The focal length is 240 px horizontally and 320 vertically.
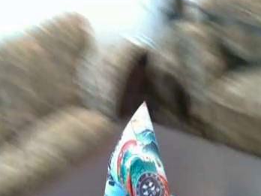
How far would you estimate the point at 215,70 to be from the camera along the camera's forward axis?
3.729 feet

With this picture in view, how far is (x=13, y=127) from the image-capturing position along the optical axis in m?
1.566

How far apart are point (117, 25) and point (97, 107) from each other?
104.6cm

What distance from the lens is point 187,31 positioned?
119.2cm

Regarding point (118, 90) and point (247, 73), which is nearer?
point (247, 73)

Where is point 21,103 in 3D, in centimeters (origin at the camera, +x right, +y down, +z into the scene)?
(-72.4, 2.7, 159.7)

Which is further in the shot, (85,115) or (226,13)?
(85,115)

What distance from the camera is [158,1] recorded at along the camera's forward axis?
2.506m

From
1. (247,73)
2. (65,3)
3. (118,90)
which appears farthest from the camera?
(65,3)

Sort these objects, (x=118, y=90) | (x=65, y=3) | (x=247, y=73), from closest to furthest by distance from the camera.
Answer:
(x=247, y=73) < (x=118, y=90) < (x=65, y=3)

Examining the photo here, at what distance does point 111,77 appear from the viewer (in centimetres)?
130.2

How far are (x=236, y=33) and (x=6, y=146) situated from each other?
54.31 inches

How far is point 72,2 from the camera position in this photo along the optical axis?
2.067 metres

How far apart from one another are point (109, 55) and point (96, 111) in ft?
0.794

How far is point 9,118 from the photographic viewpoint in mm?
1566

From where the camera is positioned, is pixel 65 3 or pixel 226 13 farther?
pixel 65 3

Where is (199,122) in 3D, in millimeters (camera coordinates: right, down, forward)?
(329, 89, 1191)

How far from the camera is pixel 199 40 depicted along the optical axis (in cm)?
116.5

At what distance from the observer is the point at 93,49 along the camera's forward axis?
1.710 metres

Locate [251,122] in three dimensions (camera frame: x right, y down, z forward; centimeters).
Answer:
(45.3, 6.9, 92.9)

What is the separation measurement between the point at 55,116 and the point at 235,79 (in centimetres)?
109.1

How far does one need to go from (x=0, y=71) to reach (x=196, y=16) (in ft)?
4.049

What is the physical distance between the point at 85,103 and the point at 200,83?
77.2 centimetres
